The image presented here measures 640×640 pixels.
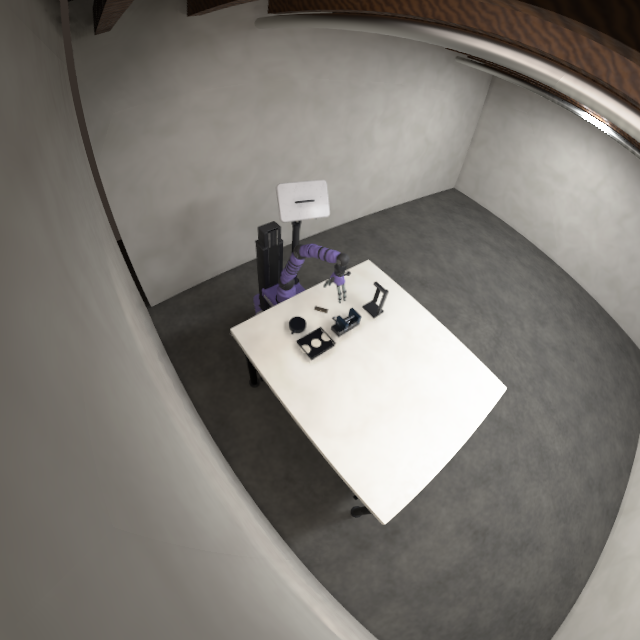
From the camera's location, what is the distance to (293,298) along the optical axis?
2089mm

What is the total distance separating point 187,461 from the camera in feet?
2.01

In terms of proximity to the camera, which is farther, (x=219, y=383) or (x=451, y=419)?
(x=219, y=383)

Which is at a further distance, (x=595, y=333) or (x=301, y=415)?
(x=595, y=333)

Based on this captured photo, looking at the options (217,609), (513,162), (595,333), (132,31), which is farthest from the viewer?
(513,162)

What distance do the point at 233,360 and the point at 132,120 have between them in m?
2.10

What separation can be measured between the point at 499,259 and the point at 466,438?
338.6cm

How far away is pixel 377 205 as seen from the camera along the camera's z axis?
415.6cm

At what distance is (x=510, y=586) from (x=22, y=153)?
3327 millimetres

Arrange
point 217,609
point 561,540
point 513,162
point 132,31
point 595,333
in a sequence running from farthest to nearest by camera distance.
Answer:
point 513,162
point 595,333
point 561,540
point 132,31
point 217,609

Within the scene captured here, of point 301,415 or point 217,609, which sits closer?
point 217,609

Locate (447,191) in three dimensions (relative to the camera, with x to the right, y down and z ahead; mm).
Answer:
(2408, -2427, 5095)

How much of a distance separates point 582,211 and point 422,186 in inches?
109.64

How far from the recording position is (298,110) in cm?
232.5

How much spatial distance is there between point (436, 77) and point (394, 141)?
1.12 metres

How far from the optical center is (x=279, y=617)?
12.40 inches

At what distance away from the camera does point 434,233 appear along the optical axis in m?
4.10

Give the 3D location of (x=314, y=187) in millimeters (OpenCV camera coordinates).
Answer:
(-33, -795, 1722)

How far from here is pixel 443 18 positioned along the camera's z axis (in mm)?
750

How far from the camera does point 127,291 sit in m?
1.36

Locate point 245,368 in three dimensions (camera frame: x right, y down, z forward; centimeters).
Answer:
(-63.6, 41.4, 254.0)

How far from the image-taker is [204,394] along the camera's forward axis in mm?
2349

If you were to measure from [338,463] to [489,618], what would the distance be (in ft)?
6.65
